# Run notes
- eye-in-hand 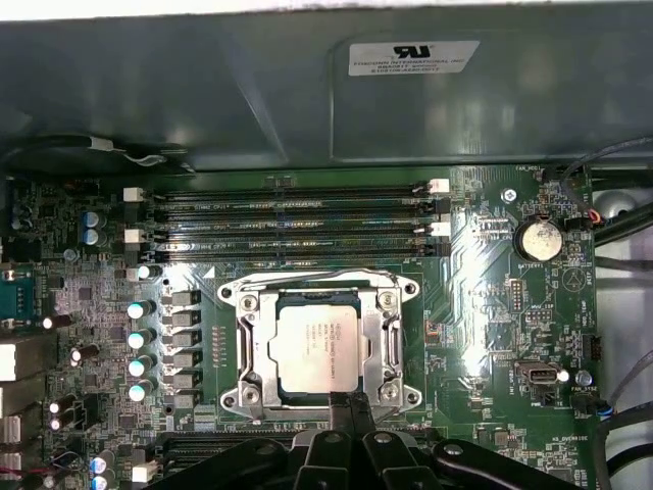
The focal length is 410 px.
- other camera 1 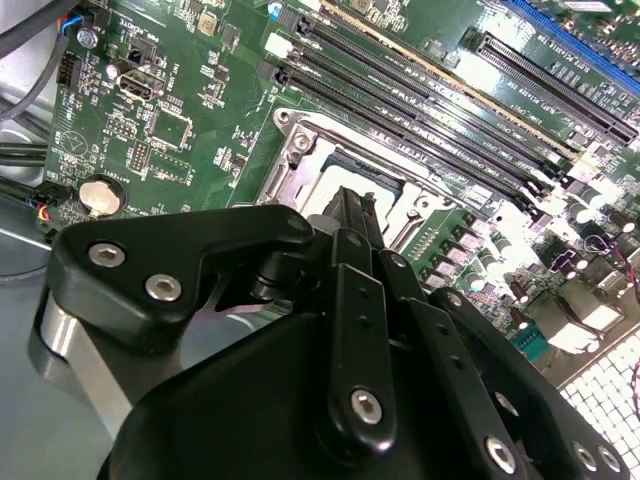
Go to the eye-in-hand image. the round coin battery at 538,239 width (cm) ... 2.3
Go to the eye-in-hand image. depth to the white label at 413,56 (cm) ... 9.8
